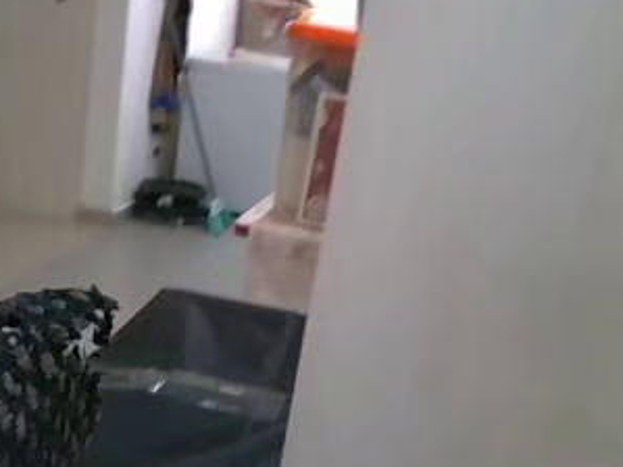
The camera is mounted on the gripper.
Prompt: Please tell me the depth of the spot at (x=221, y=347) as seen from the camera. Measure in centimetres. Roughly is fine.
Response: 76 centimetres

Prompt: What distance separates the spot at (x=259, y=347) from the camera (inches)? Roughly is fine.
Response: 31 inches

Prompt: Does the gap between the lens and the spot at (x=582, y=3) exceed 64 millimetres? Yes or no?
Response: no

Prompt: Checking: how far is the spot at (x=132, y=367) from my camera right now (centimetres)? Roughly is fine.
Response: 68 centimetres

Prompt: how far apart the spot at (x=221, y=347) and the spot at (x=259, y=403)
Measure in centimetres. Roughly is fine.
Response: 13 centimetres

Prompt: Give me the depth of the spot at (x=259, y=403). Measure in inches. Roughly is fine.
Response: 25 inches

